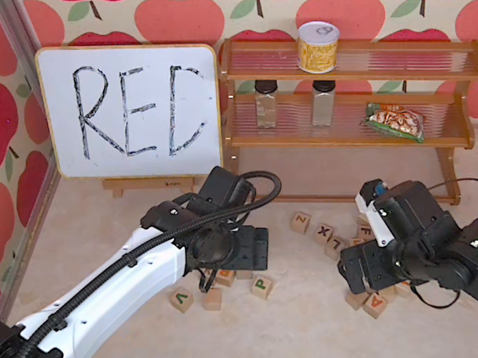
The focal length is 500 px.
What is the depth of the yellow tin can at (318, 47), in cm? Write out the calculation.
Real size ≈ 9.9 cm
Endpoints: (318, 20), (318, 74)
Size in pixels = 74 - 20 = 54 px
Distance = focal length · real size / size in pixels = 500 · 9.9 / 54 = 91.7 cm
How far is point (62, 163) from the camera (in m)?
1.051
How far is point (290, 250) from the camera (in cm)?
101.3
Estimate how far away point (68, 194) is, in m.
1.095
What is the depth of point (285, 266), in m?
0.994
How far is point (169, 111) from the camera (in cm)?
100.9
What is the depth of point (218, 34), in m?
1.064
